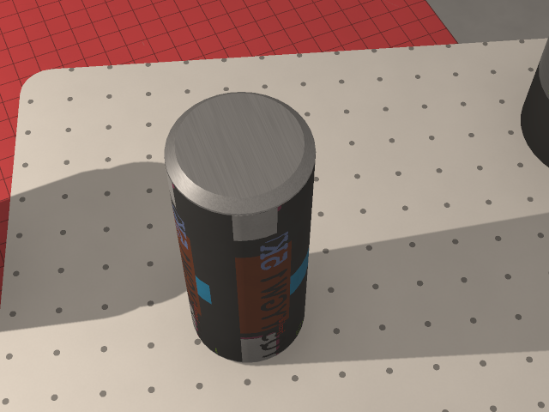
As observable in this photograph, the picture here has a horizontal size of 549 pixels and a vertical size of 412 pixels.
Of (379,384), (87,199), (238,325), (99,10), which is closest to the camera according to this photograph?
(238,325)

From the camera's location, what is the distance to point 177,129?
310 mm

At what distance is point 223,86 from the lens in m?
0.495

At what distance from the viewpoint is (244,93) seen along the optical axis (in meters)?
0.318

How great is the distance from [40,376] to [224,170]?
0.162 metres

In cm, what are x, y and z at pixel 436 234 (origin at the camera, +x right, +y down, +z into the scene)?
(8.1, 1.4, 44.2)

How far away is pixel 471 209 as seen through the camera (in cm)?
45.1

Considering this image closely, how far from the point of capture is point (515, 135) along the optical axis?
476mm

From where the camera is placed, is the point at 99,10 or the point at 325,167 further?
the point at 99,10

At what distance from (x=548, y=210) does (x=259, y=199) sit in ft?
0.697

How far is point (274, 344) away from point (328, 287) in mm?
49

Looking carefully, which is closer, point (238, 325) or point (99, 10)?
point (238, 325)

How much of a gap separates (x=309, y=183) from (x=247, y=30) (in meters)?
0.235

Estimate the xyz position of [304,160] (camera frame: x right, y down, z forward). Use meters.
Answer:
(0.010, -0.015, 0.303)

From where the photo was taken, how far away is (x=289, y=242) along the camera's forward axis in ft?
1.061

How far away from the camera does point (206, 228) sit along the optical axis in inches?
12.12

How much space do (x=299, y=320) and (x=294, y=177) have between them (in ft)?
0.379

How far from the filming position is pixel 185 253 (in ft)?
1.118

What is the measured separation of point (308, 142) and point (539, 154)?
202 millimetres

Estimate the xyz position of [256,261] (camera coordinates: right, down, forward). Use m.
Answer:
(-0.007, 0.020, 0.323)

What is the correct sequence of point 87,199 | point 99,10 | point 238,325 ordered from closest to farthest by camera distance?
point 238,325
point 87,199
point 99,10

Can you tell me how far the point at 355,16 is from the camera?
20.71 inches

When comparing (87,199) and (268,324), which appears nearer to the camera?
(268,324)
